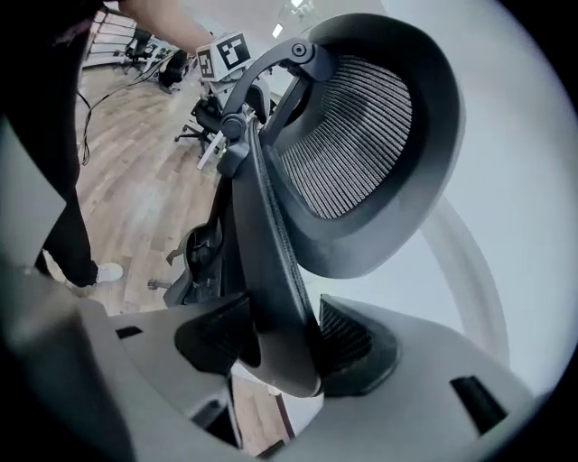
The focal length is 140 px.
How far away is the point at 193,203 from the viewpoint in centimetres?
121.2

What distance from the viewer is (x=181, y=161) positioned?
127.9 cm

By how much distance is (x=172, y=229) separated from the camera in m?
0.925

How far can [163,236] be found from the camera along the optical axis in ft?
2.743

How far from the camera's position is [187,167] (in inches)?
51.93

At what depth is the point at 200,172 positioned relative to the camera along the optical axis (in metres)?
1.442

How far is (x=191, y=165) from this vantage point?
1.384m

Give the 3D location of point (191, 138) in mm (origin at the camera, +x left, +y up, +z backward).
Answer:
(1456, 1351, -1518)

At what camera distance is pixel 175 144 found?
1282 mm

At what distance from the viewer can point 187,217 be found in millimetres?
1090
